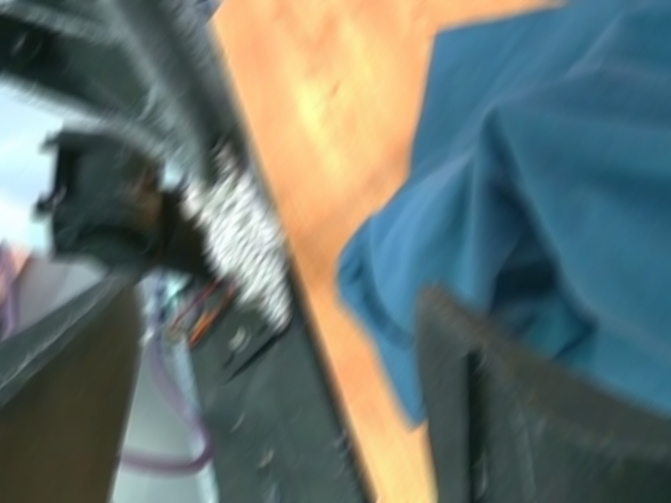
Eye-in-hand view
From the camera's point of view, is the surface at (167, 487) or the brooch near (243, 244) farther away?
The surface at (167, 487)
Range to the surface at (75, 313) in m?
0.116 m
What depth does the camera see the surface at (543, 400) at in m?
0.084 m
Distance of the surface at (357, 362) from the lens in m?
0.430 m
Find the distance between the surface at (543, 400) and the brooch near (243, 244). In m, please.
0.087 m
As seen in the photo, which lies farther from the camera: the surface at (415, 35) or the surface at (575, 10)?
The surface at (415, 35)
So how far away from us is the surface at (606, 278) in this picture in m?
0.218 m
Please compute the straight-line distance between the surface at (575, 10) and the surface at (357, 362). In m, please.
0.228 m
